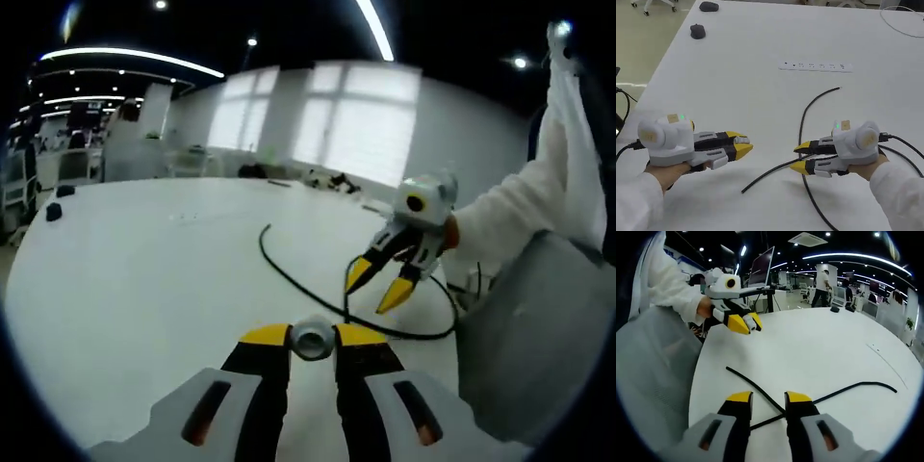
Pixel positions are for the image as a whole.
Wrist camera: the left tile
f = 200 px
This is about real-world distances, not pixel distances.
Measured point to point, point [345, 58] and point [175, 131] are fifteen feet apart.
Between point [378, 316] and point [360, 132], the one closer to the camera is point [378, 316].
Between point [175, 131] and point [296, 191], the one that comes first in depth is point [296, 191].
